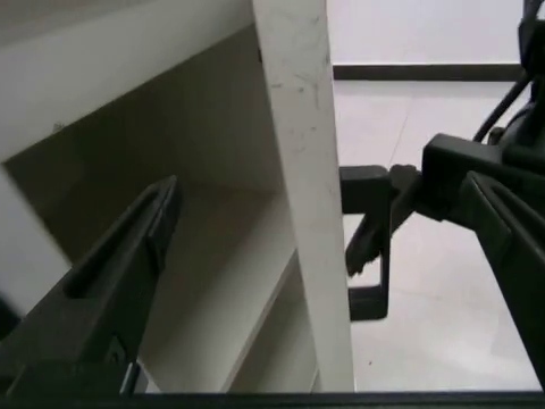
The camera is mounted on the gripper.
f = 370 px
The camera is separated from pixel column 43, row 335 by 0.073 meters.
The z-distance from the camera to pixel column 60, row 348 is 0.070 meters.
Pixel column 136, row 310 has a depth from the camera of 0.094 meters.
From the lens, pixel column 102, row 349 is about 0.077 meters away.
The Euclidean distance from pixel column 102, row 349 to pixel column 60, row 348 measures 0.008 meters.
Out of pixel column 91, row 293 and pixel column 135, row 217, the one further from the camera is pixel column 135, row 217.
